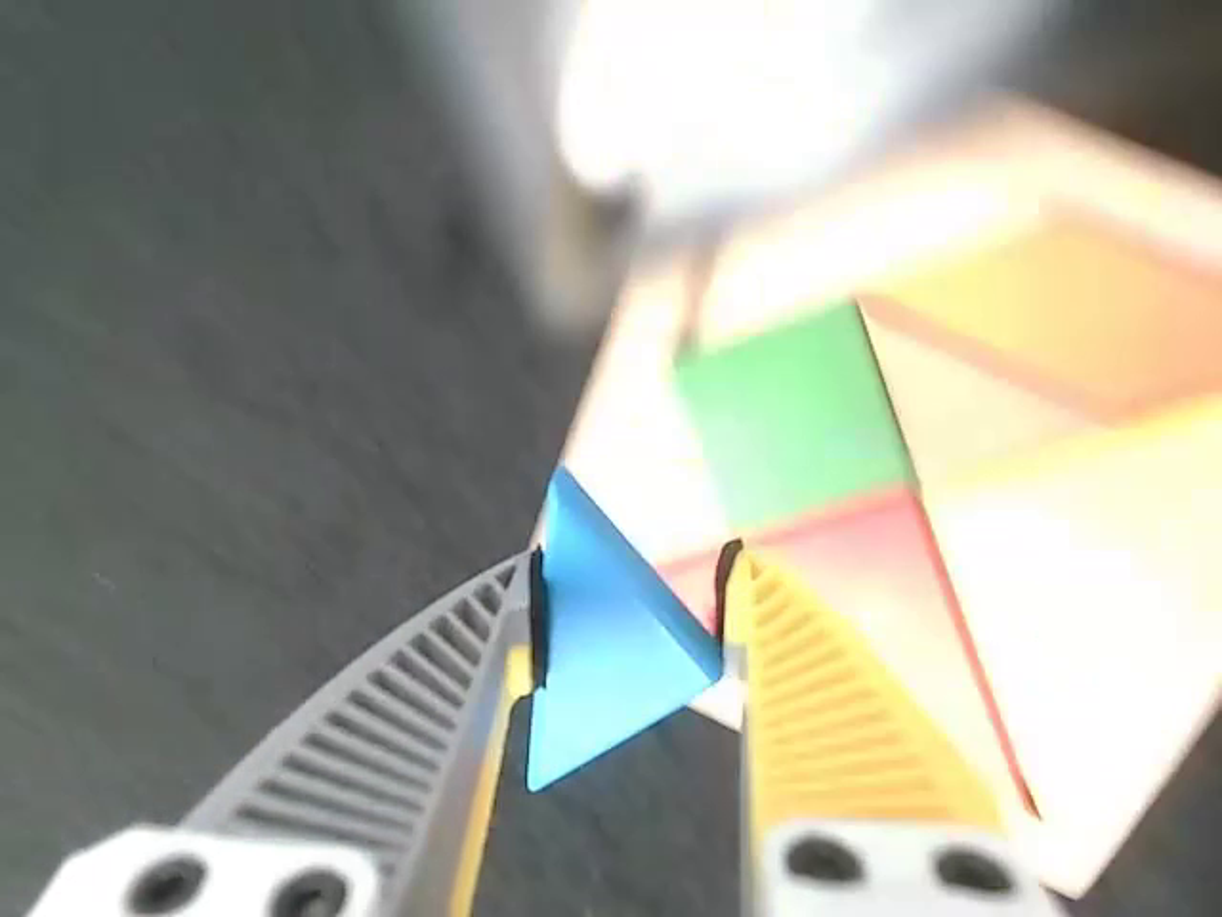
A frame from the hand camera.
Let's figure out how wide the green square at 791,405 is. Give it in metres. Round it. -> 0.03
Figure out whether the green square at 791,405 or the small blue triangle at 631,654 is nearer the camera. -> small blue triangle
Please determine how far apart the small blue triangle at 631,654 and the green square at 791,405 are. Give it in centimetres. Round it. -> 6
